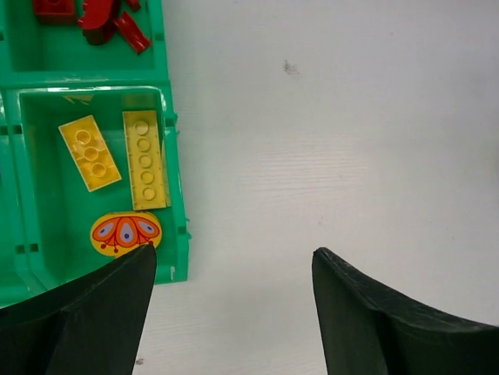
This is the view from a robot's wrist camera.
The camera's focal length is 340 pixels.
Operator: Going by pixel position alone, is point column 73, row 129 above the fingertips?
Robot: Yes.
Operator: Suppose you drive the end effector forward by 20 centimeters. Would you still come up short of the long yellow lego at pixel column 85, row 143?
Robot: No.
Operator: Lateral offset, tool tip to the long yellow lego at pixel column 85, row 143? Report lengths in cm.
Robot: Left 13.9 centimeters.
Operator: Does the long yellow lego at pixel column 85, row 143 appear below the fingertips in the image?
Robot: No.
